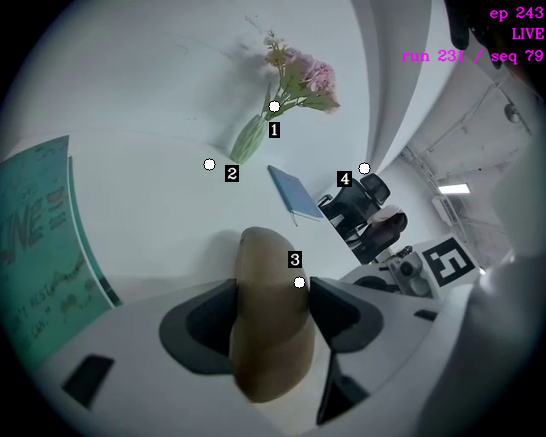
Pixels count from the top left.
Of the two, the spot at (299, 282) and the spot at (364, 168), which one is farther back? Out of the spot at (299, 282) and the spot at (364, 168), the one further from the camera is the spot at (364, 168).
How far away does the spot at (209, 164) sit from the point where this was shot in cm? The z-distance from the camera to the spot at (209, 164) is 24 cm.
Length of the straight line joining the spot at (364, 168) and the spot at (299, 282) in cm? A straight line from the spot at (364, 168) to the spot at (299, 282) would be 245 cm long.
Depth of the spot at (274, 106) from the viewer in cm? The camera's distance to the spot at (274, 106) comes out to 22 cm.
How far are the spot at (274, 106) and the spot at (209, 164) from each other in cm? From the spot at (274, 106) to the spot at (209, 164) it is 19 cm.
